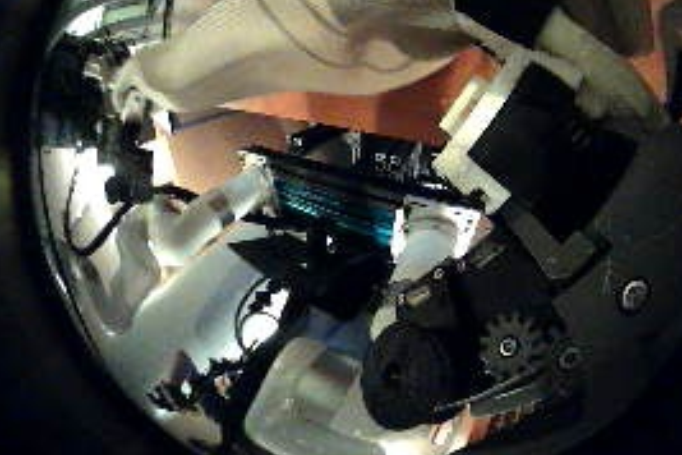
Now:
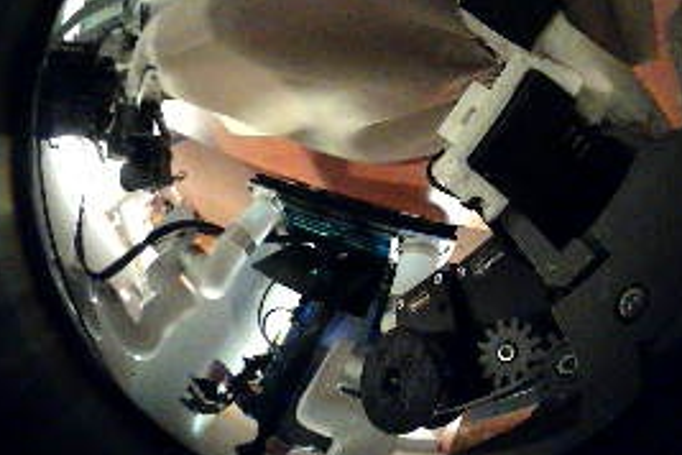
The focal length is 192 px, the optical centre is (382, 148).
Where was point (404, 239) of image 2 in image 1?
[412, 210]
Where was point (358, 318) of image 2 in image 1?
[345, 321]
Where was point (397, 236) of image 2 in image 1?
[402, 207]
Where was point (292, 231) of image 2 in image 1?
[280, 211]
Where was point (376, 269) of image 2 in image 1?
[377, 265]
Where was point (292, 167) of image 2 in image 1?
[281, 102]
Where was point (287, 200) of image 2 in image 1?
[278, 170]
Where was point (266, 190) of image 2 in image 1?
[257, 157]
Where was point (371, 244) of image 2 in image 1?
[372, 227]
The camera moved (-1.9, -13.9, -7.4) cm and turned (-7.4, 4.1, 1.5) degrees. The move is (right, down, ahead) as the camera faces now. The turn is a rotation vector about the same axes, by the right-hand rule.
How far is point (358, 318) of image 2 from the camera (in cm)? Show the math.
Same point in image 1: (345, 321)
Lens distortion: too large to triangulate
Depth by eye ≈ 35.7 cm
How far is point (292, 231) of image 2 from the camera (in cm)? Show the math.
Same point in image 1: (280, 211)
Lens distortion: too large to triangulate
Depth by eye ≈ 55.8 cm
